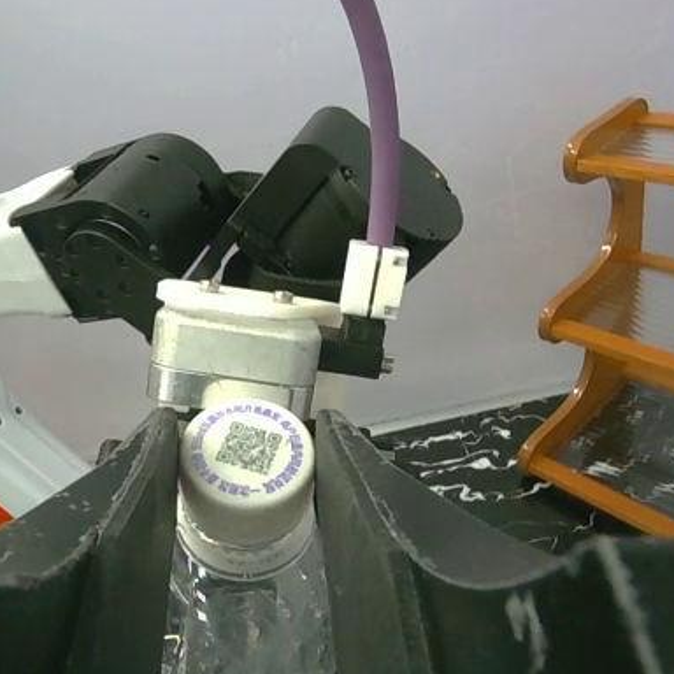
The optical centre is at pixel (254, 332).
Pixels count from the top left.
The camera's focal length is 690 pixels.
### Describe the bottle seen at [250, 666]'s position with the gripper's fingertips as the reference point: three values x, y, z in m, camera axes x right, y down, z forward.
(0.001, 0.057, 0.006)

